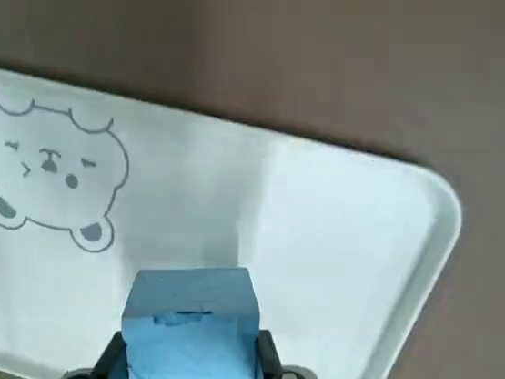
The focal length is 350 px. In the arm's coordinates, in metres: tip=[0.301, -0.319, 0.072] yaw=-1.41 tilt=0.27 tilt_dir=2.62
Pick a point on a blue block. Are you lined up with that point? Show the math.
Blue block: at (190, 321)
Where the gripper would land: (195, 343)
Offset right in the image: about 0.004 m
Offset up in the image: about 0.025 m
Image right, in the arm's axes = (cos(yaw), sin(yaw)) = (cos(-1.41), sin(-1.41)) = (0.160, -0.987)
Image up, in the arm's axes = (-sin(yaw), cos(yaw)) = (0.987, 0.160)
Move = offset right * image right + offset up * image up = 0.004 * (0.160, -0.987) + 0.025 * (0.987, 0.160) = (0.025, 0.000) m
Goal = tip + move = (0.301, -0.319) + (0.025, 0.000) = (0.326, -0.319) m
Length of the move = sqrt(0.025^2 + 0.000^2) = 0.025 m
Lined up (within 0.02 m)? 0.025 >= 0.02, so no
